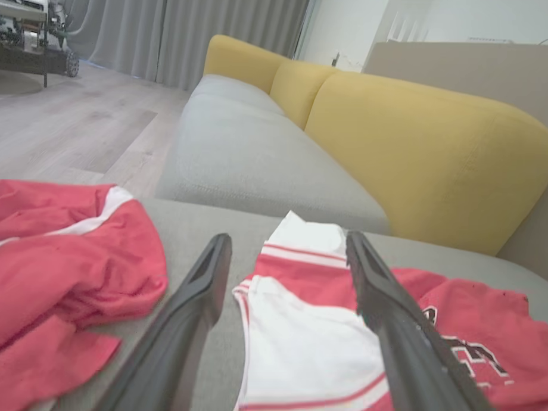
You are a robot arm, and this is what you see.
**i need the depth for the white sleeve at 310,345**
23.8 centimeters

**How far into the scene is the surface at 491,310, counting from the camera?**
35.0 centimeters

**Looking from the camera, how much further away is the surface at 111,148 than the surface at 523,295?**
102.9 centimeters

**How far is the surface at 435,75 from where the picture was taken?**
118.8 centimeters

**Please compute the straight-line distance between the white sleeve at 310,345 and the surface at 372,271.**
18.5 centimeters

